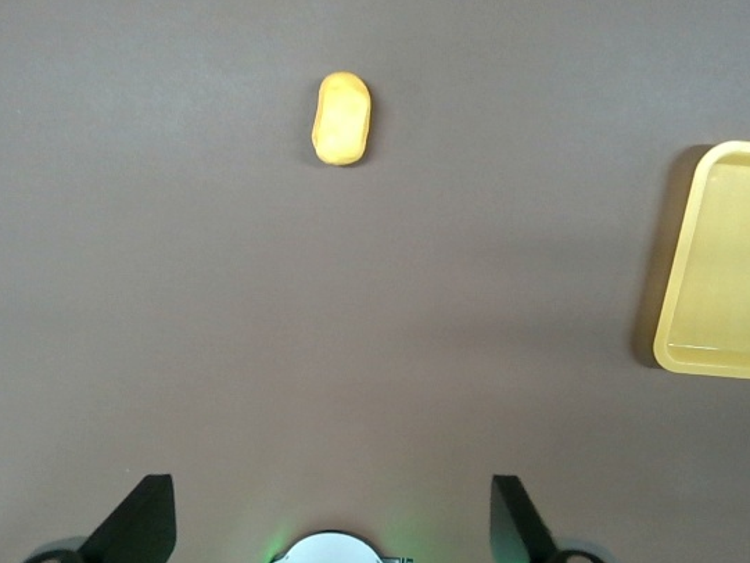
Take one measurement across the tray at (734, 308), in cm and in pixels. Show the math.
True size ~ 26.5 cm
Edge pixels: (730, 142), (730, 376)
Size in the image = 376 - 142 = 234 px
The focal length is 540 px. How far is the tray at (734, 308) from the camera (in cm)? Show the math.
Depth = focal length * true size / size in the image = 540 * 26.5 / 234 = 61.2 cm
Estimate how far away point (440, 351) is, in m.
0.653
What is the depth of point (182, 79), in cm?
58.7
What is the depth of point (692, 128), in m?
0.572
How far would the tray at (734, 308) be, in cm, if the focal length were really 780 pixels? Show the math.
Depth = focal length * true size / size in the image = 780 * 26.5 / 234 = 88.3 cm
